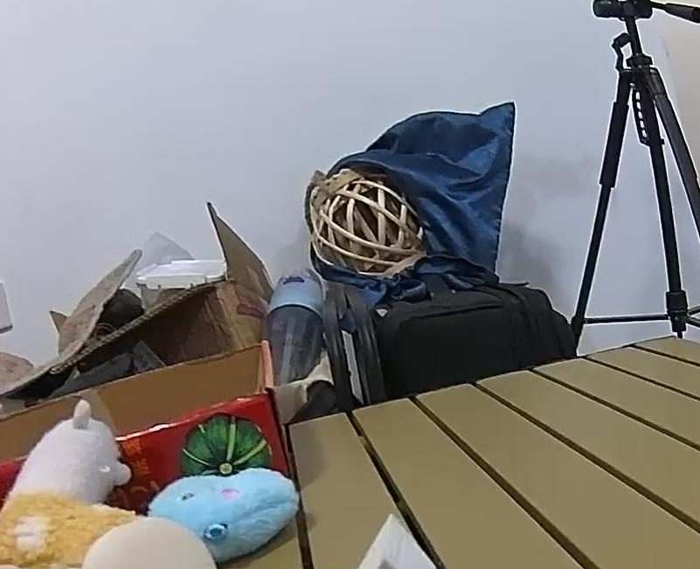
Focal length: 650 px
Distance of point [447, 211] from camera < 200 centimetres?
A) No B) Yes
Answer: B
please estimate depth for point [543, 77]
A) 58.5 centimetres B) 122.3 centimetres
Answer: B
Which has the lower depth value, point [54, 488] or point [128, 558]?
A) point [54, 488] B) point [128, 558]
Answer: B
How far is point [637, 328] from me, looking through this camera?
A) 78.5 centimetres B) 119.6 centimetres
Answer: B
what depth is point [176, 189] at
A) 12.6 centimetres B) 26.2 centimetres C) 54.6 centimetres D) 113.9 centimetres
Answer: D
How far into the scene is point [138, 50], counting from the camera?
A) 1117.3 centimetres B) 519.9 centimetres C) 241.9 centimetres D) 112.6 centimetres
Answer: D
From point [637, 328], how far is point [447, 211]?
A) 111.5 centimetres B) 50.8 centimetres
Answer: B
